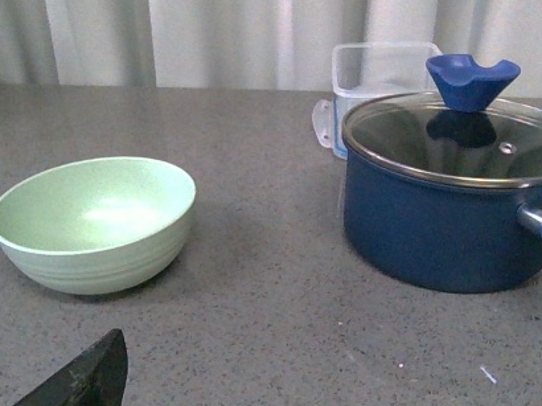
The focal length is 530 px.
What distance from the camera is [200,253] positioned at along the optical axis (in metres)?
0.408

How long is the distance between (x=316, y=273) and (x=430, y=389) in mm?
124

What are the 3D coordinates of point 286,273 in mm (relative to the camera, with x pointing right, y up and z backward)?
(11, -51, -383)

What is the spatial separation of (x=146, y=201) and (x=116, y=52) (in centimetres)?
45.2

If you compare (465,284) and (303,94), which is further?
(303,94)

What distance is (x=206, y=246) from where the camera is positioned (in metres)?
0.415

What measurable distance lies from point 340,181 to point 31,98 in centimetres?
49.2

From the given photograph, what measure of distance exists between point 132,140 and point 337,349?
15.57 inches

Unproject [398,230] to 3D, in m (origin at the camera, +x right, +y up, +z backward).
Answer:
(0.086, -0.019, -0.351)

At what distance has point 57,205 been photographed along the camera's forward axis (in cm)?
40.9

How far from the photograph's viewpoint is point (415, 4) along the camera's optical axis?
0.695m

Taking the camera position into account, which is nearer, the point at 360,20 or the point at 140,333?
the point at 140,333

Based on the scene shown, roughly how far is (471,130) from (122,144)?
393 mm

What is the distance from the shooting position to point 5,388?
29.2 centimetres

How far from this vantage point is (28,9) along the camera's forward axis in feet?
2.596

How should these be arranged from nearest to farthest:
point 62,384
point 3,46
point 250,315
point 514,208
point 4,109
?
point 62,384
point 514,208
point 250,315
point 4,109
point 3,46

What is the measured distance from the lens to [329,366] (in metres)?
0.301

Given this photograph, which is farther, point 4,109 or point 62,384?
point 4,109

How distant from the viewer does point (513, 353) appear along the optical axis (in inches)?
12.07

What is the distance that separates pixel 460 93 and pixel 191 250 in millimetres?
227

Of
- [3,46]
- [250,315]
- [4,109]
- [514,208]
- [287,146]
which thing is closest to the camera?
[514,208]

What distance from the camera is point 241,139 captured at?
2.016 ft

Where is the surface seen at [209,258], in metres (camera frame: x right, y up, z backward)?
(-0.046, -0.042, -0.401)
